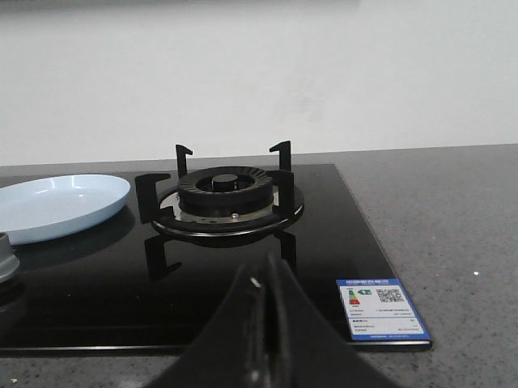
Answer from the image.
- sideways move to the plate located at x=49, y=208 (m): 0.25 to the left
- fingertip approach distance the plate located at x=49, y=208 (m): 0.34
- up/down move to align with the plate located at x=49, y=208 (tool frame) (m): 0.13 down
